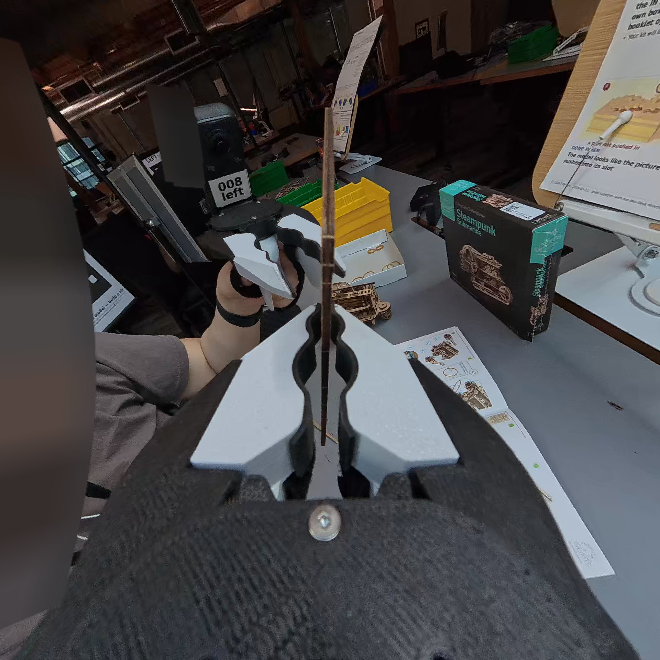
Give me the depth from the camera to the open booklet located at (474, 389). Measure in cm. 35.4
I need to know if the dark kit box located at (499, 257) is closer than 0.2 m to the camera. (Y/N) N.
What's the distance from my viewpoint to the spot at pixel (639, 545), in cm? 22.5
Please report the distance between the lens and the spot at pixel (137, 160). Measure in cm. 69.7
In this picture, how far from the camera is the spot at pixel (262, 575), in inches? 1.7
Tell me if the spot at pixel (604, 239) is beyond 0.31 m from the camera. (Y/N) Y.
